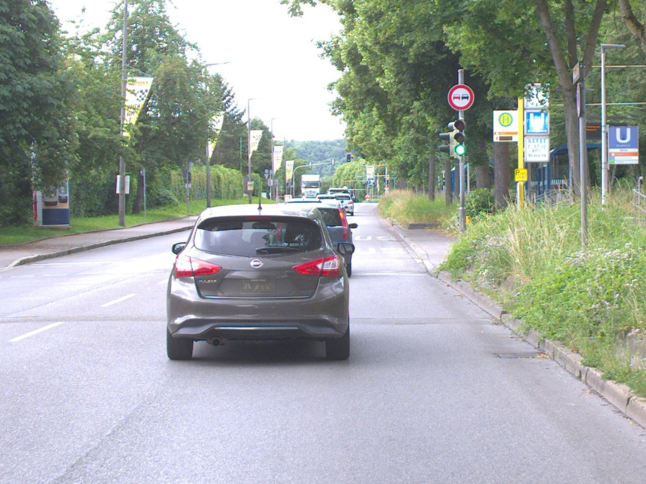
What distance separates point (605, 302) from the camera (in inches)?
630

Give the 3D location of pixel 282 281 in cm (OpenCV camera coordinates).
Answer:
(-37, 36, 1466)

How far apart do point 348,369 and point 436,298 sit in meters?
10.8

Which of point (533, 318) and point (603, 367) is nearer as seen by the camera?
point (603, 367)

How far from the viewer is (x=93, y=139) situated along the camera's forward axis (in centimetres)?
5926

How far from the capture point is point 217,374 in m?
14.7

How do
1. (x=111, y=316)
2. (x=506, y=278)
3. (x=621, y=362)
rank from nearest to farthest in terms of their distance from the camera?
1. (x=621, y=362)
2. (x=111, y=316)
3. (x=506, y=278)

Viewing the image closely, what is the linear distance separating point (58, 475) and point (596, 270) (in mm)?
9381

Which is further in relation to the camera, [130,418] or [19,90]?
[19,90]

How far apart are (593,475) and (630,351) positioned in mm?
3929

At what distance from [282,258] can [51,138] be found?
3804cm

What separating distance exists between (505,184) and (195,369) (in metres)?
48.1

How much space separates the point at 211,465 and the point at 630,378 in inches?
172

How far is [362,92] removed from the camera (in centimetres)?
6246

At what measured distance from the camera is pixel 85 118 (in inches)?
2300

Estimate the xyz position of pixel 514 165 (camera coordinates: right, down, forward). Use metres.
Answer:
(6.53, -2.59, 54.82)

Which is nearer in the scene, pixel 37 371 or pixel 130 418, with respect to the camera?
pixel 130 418

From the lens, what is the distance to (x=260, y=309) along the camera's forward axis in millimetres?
14660

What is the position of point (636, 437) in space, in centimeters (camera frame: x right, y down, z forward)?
(209, 130, 1073)

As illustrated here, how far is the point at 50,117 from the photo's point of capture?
5009 cm

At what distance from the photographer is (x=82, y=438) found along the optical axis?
10.6m

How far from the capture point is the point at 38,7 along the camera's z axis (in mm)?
48478

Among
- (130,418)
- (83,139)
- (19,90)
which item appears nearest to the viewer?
(130,418)
